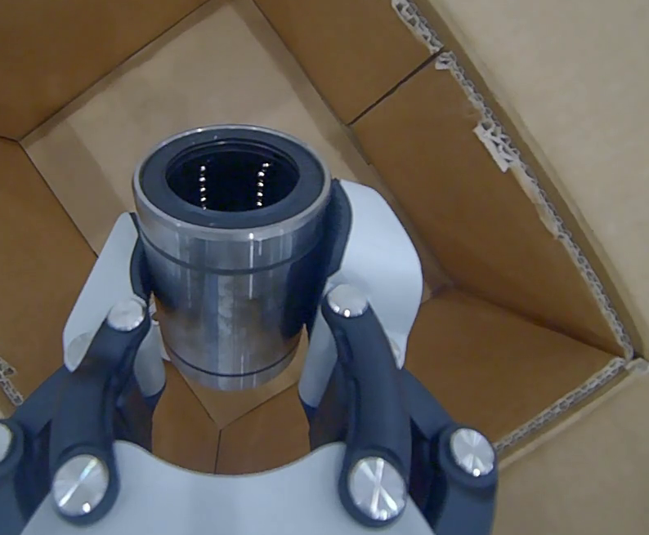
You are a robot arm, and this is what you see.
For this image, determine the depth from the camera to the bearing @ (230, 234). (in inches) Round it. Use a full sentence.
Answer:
From the lens, the bearing @ (230, 234) is about 3 inches away.
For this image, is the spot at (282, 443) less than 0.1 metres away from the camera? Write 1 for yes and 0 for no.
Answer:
0
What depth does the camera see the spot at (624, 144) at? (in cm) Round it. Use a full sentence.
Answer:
From where the picture was taken, the spot at (624, 144) is about 15 centimetres away.
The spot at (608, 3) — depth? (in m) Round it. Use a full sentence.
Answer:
The depth of the spot at (608, 3) is 0.13 metres.
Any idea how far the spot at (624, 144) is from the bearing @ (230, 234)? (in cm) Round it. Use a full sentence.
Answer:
Between the spot at (624, 144) and the bearing @ (230, 234), the distance is 15 centimetres.
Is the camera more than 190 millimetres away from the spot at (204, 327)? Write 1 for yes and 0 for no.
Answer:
0
